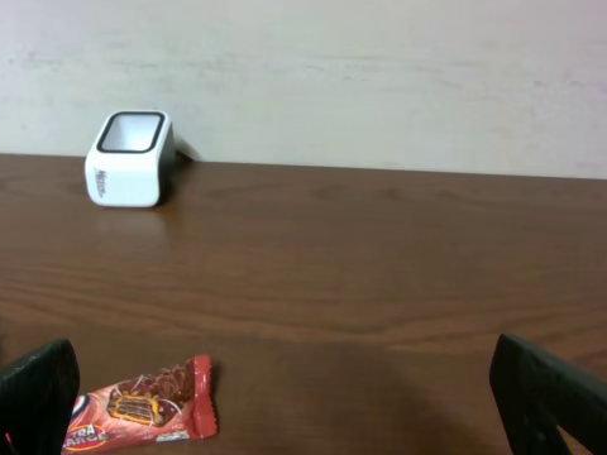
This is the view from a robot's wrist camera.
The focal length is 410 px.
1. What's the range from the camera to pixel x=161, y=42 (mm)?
530
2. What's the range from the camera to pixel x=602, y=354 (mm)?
320
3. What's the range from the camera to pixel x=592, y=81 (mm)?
530
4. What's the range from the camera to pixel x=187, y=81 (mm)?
554
